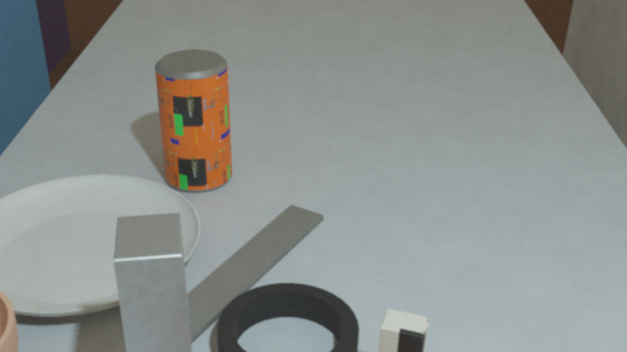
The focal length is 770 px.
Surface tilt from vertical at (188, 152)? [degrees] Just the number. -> 0
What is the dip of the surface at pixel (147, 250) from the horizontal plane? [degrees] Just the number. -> 0
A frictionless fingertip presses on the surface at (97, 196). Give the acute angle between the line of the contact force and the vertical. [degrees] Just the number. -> 22
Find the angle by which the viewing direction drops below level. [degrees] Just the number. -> 29
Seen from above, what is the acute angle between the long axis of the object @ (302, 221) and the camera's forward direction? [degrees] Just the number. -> 29
